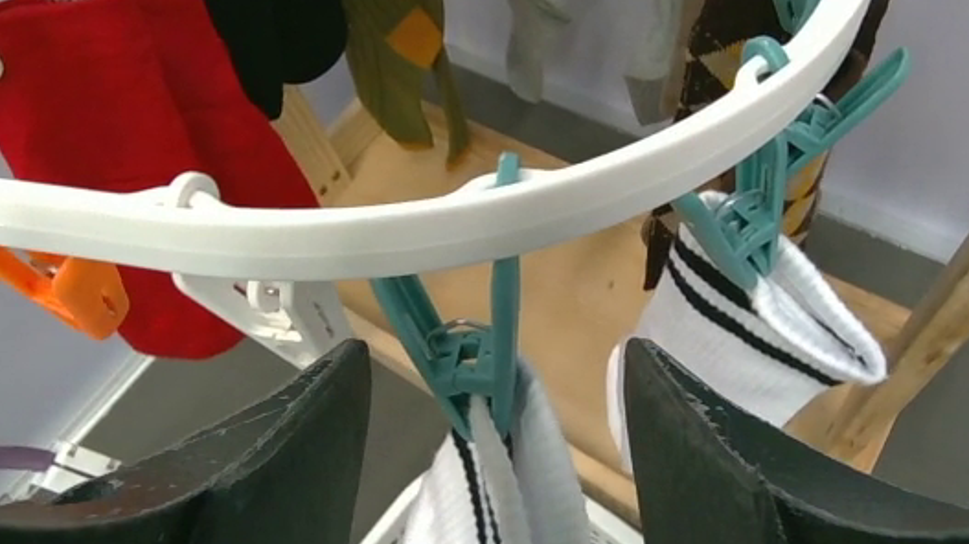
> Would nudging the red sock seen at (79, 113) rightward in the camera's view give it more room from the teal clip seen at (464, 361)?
No.
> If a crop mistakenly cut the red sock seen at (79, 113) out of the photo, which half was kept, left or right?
Right.
